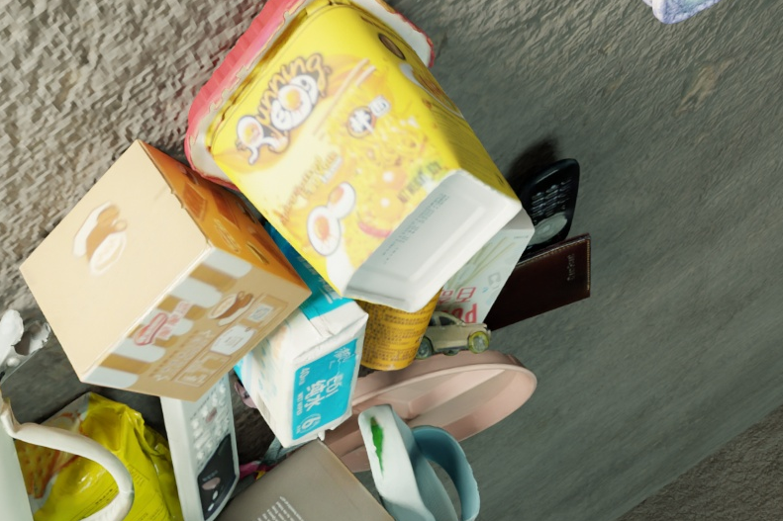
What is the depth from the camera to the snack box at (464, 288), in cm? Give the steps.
Opposite edges: (365, 330), (532, 235)
True size across the view: about 14.5 cm
Apparent size = sqrt((532 - 365)^2 + (330 - 235)^2) = 192 px
Focal length: about 910 px
Distance = focal length * true size / apparent size = 910 * 14.5 / 192 = 68.7 cm
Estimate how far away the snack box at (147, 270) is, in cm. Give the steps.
Opposite edges: (69, 361), (240, 200)
True size across the view: about 12.0 cm
Apparent size = sqrt((240 - 69)^2 + (361 - 200)^2) = 235 px
Distance = focal length * true size / apparent size = 910 * 12.0 / 235 = 46.5 cm
